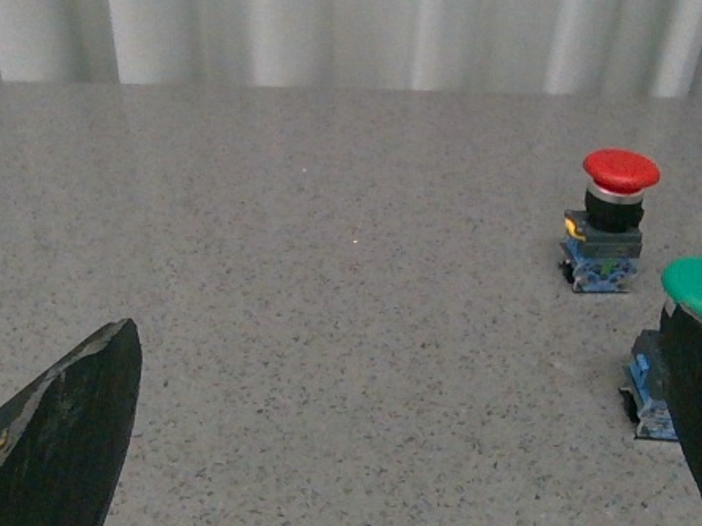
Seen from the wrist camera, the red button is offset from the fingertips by 14 cm right.
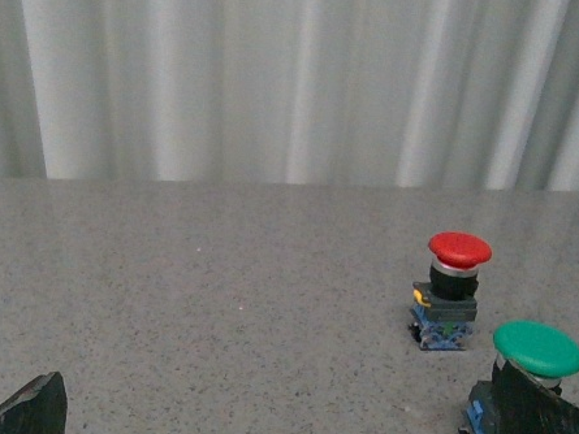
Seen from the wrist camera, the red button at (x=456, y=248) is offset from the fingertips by 14 cm right.
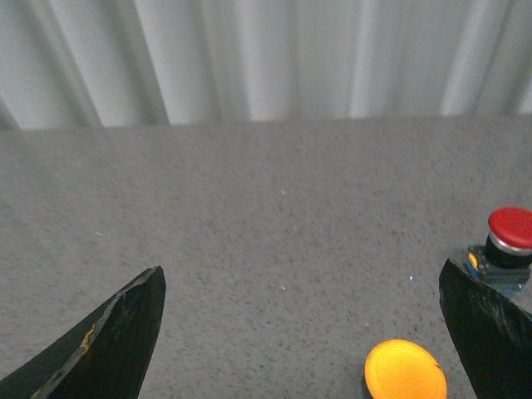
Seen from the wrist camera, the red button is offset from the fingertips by 16 cm right.
